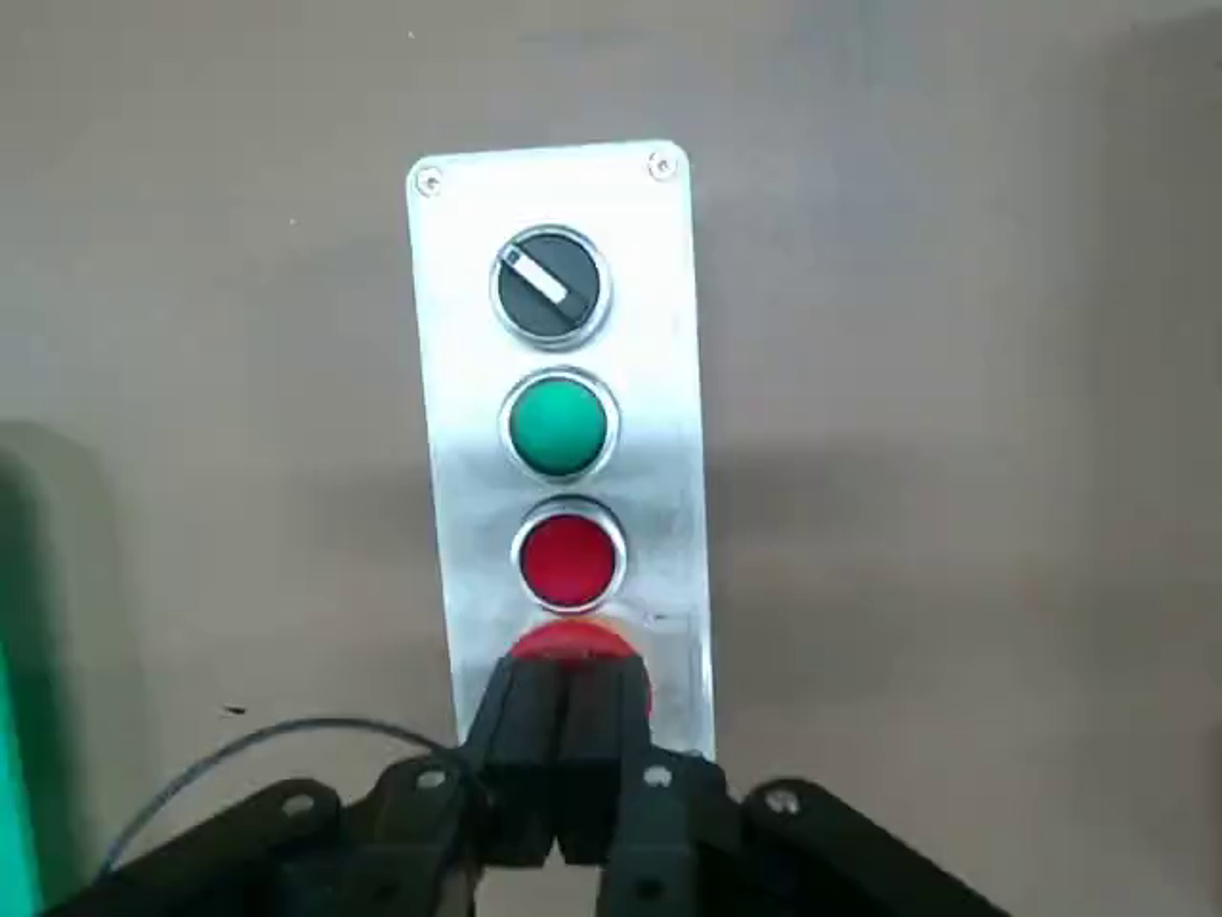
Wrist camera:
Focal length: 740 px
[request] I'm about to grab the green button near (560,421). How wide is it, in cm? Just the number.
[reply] 2.4
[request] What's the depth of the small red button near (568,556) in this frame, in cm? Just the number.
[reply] 18.3
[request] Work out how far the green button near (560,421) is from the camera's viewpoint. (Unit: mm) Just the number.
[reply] 180
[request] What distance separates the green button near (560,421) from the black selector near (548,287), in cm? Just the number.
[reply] 3.2
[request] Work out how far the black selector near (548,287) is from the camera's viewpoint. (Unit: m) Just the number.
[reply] 0.173
